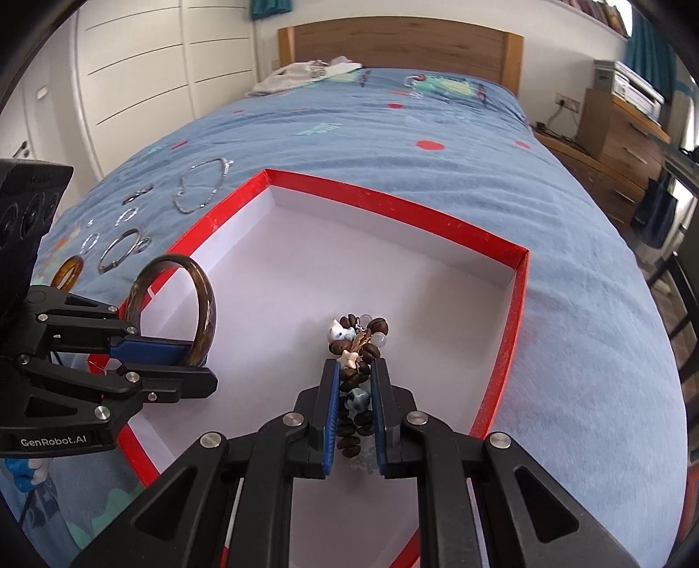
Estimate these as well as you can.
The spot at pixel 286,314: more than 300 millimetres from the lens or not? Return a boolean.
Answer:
False
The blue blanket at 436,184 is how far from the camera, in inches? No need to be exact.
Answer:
Roughly 10 inches
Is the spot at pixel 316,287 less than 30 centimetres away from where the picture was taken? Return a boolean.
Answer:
True
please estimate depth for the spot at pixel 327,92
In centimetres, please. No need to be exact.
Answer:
Roughly 83 centimetres
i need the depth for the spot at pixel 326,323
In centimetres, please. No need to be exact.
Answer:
Roughly 15 centimetres
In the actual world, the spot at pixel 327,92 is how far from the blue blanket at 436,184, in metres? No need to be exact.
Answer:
Roughly 0.92 metres
